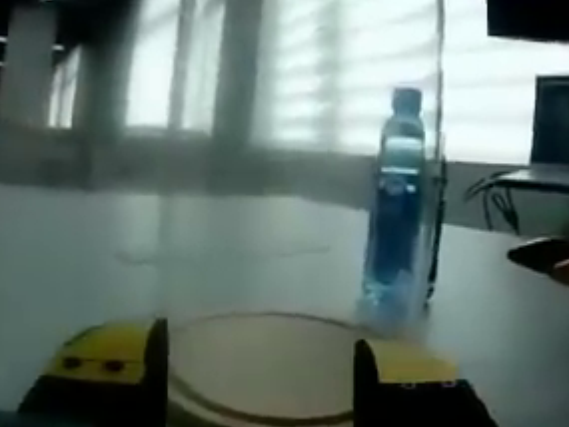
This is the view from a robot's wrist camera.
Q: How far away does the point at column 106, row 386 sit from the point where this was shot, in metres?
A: 0.084 metres
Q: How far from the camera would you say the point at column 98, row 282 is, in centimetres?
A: 39.5 centimetres
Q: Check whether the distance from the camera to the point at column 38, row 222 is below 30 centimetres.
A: No
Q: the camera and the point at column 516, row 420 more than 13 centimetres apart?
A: Yes
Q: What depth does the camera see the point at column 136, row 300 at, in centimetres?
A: 36.4 centimetres
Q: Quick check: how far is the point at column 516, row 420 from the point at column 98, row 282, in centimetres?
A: 37.7 centimetres
